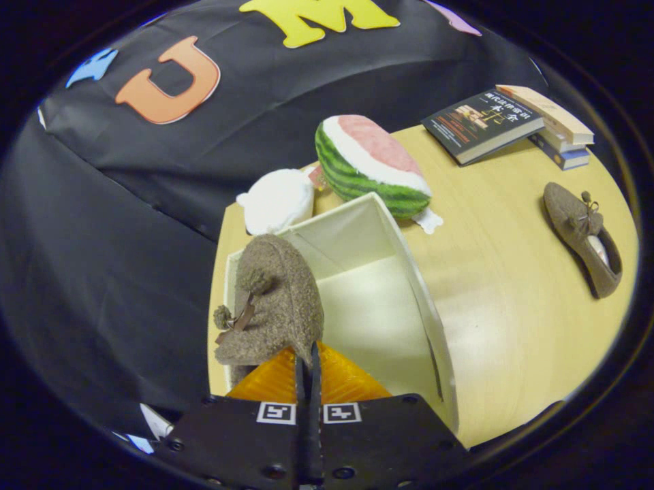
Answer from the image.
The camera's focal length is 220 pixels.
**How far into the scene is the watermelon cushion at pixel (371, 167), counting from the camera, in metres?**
0.277 meters

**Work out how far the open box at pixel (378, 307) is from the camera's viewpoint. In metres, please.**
0.276 meters

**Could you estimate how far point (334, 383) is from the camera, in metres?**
0.086 meters

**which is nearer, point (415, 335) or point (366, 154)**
point (415, 335)

